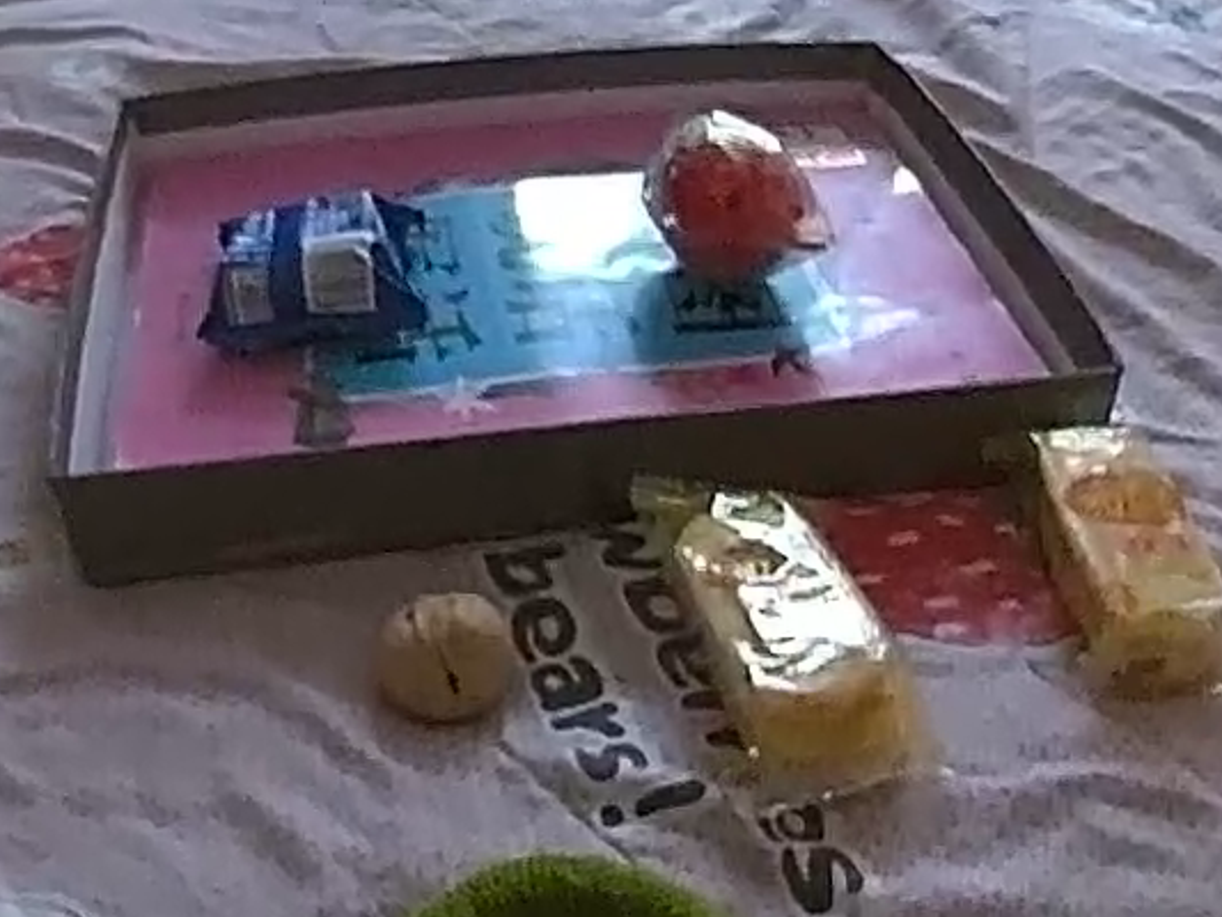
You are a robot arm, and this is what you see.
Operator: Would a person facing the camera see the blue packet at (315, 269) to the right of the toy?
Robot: yes
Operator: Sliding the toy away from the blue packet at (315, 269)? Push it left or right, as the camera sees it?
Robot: right
